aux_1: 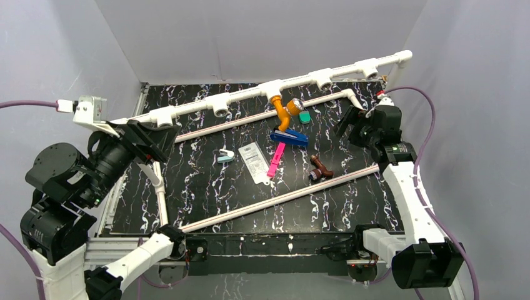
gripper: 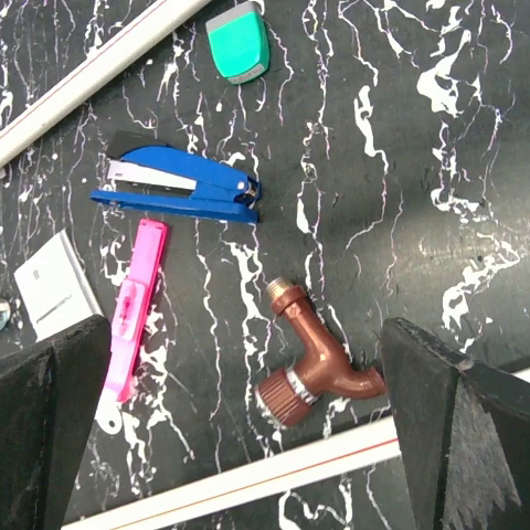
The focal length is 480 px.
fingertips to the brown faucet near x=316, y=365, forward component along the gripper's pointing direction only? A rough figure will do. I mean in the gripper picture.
About 0.08 m along the axis.
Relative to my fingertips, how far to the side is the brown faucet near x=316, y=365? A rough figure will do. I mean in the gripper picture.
Just about 0.04 m right.
